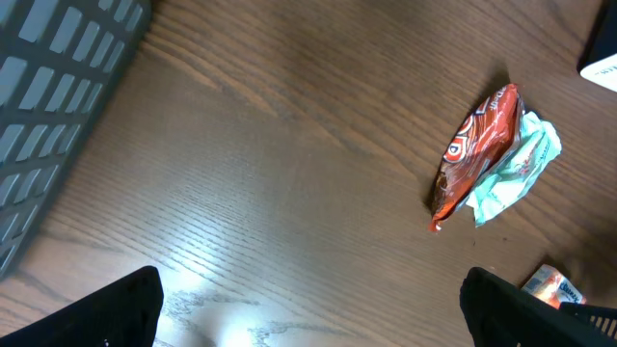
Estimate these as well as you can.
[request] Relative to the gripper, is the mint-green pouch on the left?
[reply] no
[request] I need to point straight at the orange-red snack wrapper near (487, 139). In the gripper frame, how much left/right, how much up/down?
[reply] right by 17.6 cm / down by 3.3 cm
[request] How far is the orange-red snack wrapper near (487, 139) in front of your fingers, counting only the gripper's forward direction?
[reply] 22.4 cm
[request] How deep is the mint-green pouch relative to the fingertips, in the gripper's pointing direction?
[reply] 19.6 cm
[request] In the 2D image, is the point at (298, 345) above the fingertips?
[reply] no
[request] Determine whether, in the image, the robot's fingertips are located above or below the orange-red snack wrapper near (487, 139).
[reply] below
